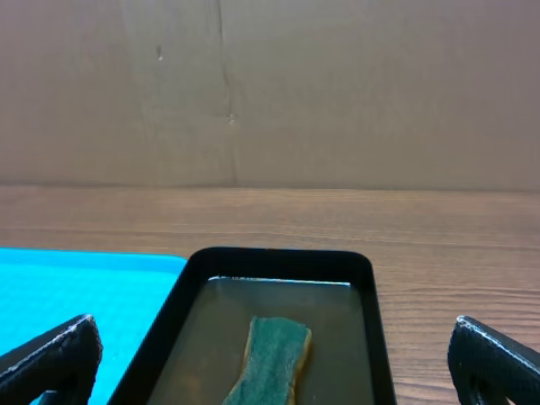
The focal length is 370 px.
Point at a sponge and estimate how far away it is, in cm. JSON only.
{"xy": [279, 338], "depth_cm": 28.7}
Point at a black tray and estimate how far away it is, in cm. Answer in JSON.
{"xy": [309, 286], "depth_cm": 39.0}
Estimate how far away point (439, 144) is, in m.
0.577
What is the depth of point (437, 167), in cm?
59.4
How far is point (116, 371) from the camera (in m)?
0.300
